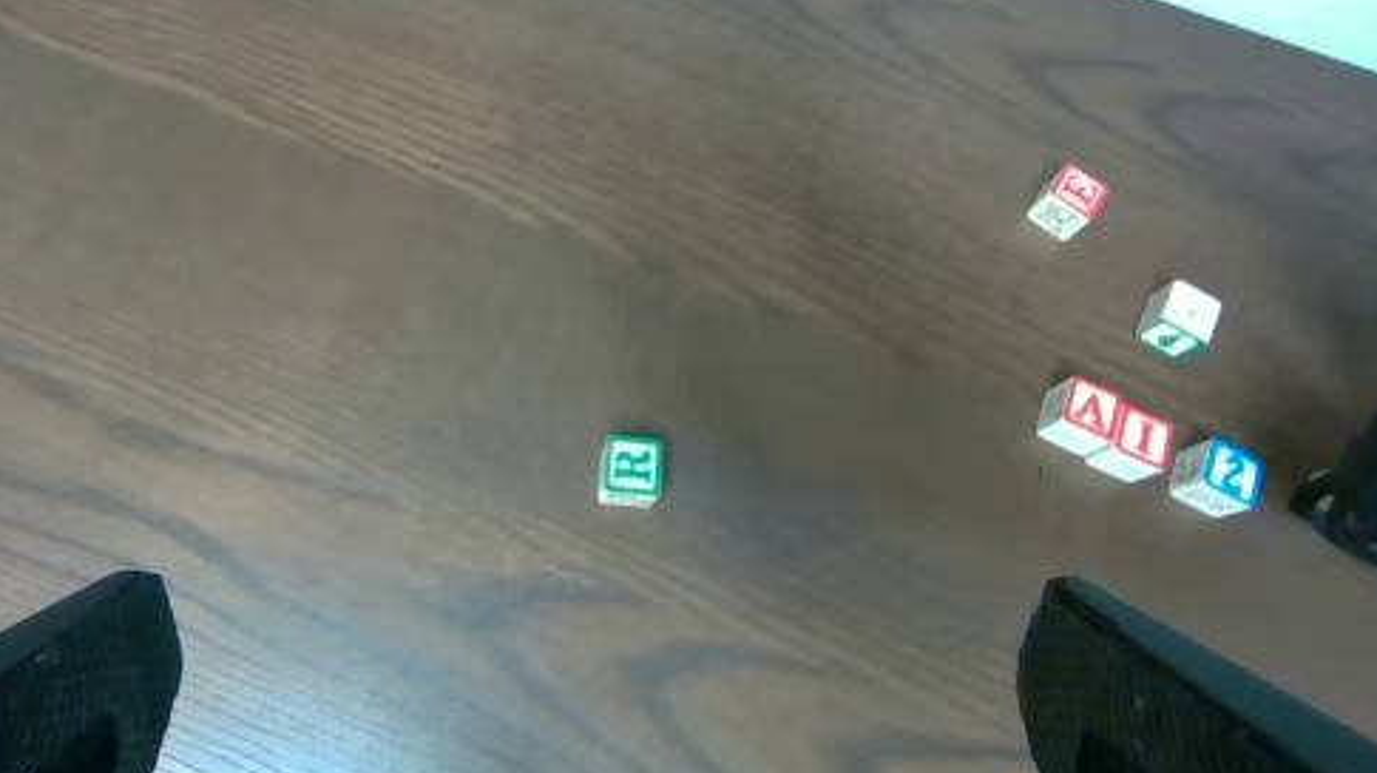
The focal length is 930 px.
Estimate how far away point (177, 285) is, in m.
0.526
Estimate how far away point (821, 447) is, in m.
0.516
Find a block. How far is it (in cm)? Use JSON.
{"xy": [1219, 470], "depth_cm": 49.5}
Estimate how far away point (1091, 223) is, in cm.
59.0
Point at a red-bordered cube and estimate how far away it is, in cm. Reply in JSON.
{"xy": [1080, 410], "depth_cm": 50.4}
